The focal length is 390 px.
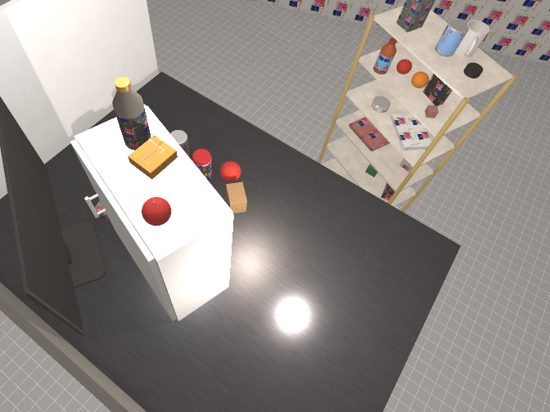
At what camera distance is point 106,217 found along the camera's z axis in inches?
51.11

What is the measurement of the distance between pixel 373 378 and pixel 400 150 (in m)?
1.053

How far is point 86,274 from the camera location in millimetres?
1199

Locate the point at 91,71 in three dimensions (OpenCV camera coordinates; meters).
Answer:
(-0.679, -0.497, 1.397)

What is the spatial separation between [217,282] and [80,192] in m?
0.632

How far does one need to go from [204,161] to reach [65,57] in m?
0.580

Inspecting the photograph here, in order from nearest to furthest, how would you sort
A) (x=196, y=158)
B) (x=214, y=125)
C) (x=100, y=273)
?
(x=100, y=273) → (x=196, y=158) → (x=214, y=125)

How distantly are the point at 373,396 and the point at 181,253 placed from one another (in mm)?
735

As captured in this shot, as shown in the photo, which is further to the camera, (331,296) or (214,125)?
(214,125)

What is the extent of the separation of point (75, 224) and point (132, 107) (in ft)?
2.222

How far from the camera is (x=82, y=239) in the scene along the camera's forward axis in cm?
125.5

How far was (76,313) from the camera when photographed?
1.011 m

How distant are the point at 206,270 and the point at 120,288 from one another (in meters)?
0.383

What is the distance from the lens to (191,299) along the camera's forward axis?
3.601 ft

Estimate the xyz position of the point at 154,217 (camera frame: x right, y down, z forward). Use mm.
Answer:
(-240, 22, 761)

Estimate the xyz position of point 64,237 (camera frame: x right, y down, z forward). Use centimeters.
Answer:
(-70.0, 10.5, 124.9)

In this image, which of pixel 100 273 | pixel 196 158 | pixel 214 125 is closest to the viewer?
pixel 100 273

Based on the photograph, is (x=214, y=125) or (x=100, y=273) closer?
(x=100, y=273)

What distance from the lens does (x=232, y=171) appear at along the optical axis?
1.397 m

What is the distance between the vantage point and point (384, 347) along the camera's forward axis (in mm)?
1221

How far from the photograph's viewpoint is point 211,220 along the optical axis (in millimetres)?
825

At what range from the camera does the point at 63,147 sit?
4.849ft
